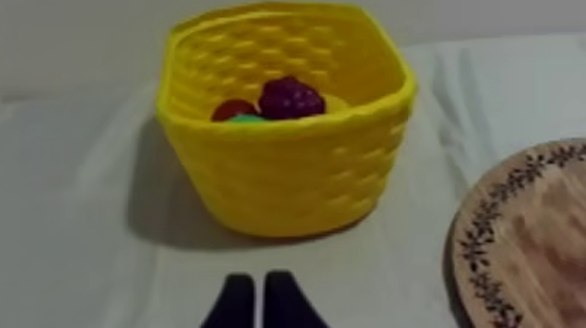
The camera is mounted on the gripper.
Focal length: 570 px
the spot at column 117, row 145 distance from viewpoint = 0.564 m.
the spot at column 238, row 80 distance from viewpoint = 0.546 m.
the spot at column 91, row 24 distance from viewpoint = 0.646 m.
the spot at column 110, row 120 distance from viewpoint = 0.611 m.
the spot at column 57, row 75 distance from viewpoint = 0.678 m.
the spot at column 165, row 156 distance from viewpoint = 0.536 m.
